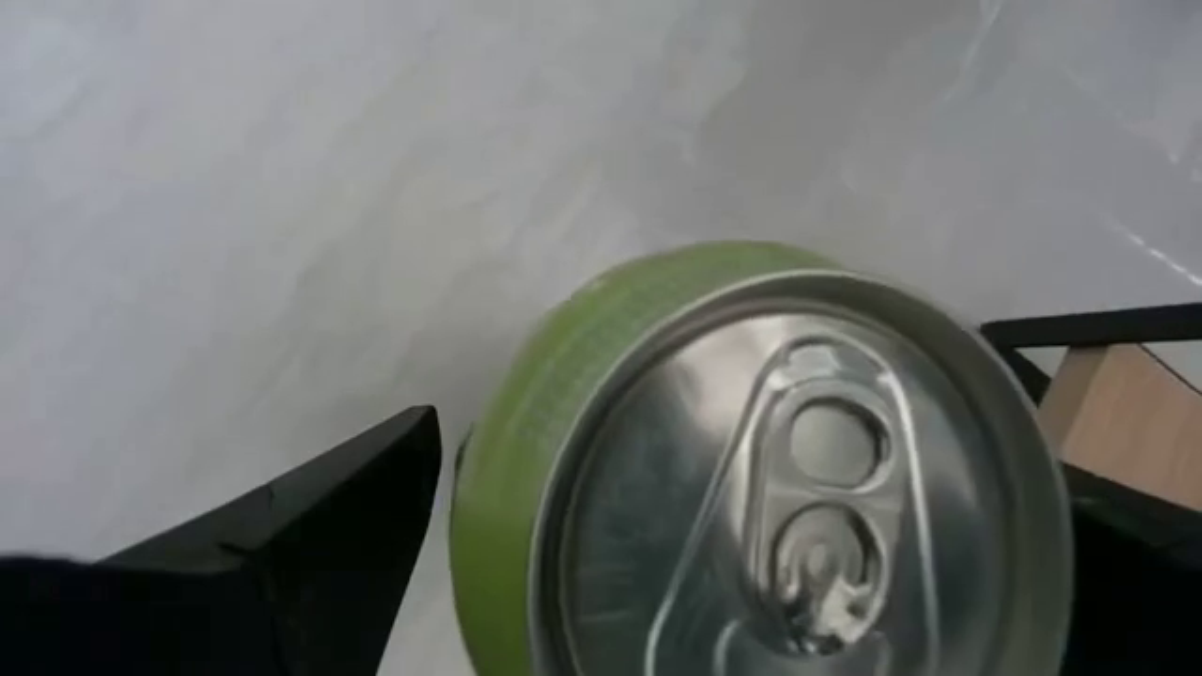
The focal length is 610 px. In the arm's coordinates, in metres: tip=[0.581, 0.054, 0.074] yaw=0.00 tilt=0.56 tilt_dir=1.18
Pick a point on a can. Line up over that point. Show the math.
Can: pixel (761, 500)
Going straight down, the gripper lands at: (659, 443)
Error right in the image ≈ -0.003 m
Error up in the image ≈ -0.006 m
Image right, in the arm's axes = (cos(yaw), sin(yaw)) = (cos(0.00), sin(0.00)) = (1.000, 0.000)
Image up, in the arm's axes = (-sin(yaw), cos(yaw)) = (0.000, 1.000)
Move = error right * image right + error up * image up = -0.003 * (1.000, 0.000) + (-0.006) * (0.000, 1.000) = (-0.003, -0.006) m
Goal = tip + move = (0.581, 0.054) + (-0.003, -0.006) = (0.578, 0.048) m
Length of the move = sqrt((-0.003)^2 + (-0.006)^2) = 0.007 m
Lined up before the move (within 0.02 m)? 0.007 < 0.02, so yes
